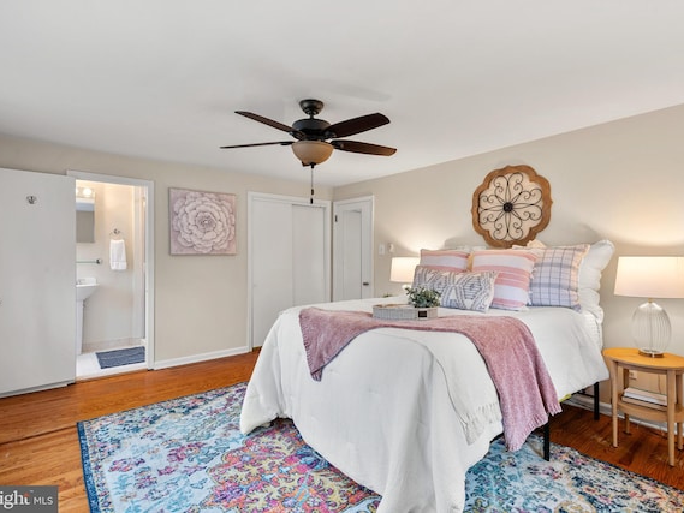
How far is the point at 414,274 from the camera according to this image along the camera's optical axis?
11.7 ft

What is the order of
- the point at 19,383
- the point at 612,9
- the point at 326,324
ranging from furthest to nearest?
the point at 19,383 → the point at 326,324 → the point at 612,9

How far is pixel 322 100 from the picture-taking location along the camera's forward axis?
2485 millimetres

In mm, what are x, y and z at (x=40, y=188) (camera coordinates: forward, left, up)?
(3507, 2700, 616)

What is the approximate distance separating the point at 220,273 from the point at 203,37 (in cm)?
319

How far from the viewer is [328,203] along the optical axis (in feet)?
18.4

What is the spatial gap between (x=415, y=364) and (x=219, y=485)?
1.27 m

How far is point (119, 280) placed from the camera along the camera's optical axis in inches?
205

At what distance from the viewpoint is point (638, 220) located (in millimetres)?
2654

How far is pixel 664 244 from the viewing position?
253 centimetres

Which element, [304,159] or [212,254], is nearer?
[304,159]

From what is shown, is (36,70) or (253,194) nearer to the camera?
(36,70)

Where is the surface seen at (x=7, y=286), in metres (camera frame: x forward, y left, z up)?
(3.39, 2.88, -0.26)

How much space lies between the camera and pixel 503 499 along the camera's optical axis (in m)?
1.84

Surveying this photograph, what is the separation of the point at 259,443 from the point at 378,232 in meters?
3.04

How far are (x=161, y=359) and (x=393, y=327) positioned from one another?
3.27m

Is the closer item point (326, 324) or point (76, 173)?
point (326, 324)

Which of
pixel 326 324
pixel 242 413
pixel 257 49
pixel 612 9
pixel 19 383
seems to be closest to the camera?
pixel 612 9

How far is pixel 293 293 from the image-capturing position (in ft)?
17.5

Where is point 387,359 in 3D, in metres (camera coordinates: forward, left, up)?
(1.78, -0.22, -0.49)

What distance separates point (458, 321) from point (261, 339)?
3.48 metres

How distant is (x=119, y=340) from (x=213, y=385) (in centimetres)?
240

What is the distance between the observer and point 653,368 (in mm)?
2172
